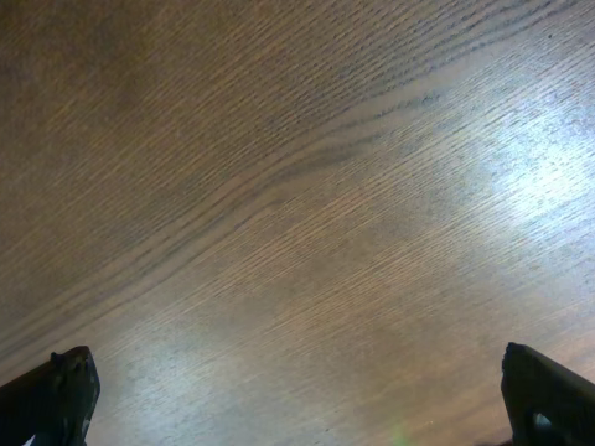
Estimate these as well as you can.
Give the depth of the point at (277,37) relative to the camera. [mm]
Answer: ~184 mm.
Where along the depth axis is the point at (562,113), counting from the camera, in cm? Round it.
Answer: ~21 cm.
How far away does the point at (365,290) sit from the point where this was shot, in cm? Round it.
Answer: ~26 cm.
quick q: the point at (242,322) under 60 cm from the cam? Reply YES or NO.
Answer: YES.
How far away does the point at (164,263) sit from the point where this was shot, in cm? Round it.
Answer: ~24 cm.
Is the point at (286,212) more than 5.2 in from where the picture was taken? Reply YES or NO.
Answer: YES.
